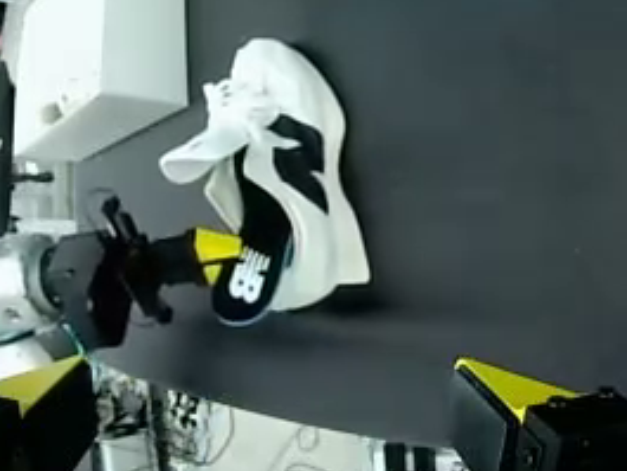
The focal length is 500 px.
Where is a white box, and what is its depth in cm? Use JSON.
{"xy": [100, 57], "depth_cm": 59.0}
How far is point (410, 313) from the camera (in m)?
0.436
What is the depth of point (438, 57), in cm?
42.7
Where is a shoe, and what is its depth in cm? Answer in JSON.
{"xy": [263, 152], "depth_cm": 43.8}
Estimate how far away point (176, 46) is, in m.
0.690
